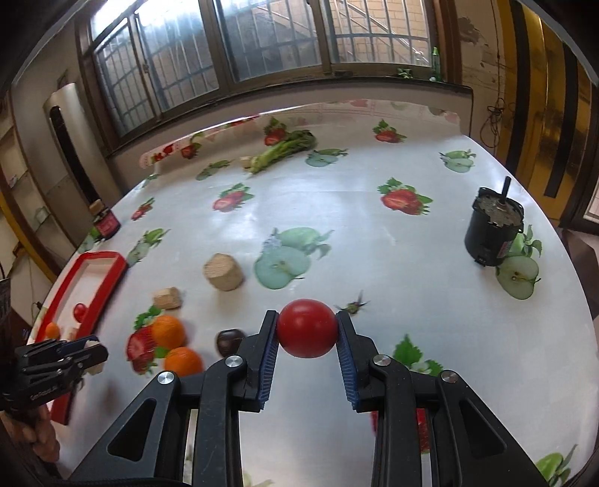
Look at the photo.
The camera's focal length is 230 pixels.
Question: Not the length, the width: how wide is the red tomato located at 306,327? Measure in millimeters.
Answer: 28

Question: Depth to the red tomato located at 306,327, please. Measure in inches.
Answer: 3.9

